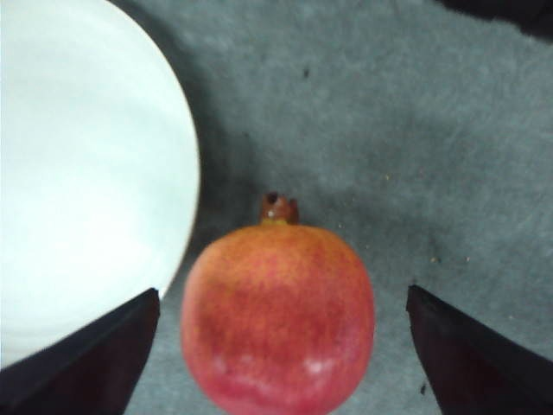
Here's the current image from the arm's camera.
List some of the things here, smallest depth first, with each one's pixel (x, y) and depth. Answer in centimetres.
red pomegranate: [277, 316], 12.5 cm
white plate: [100, 175], 20.7 cm

